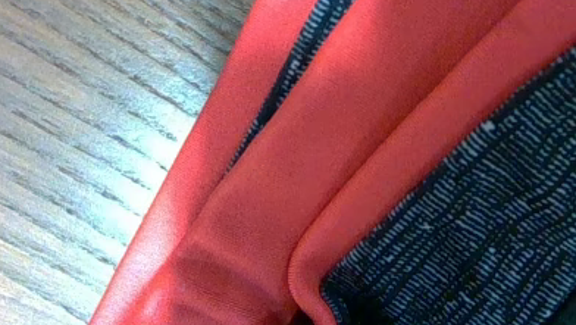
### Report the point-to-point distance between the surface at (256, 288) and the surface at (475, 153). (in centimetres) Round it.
5

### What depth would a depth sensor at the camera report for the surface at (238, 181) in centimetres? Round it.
9

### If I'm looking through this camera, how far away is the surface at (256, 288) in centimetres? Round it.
9

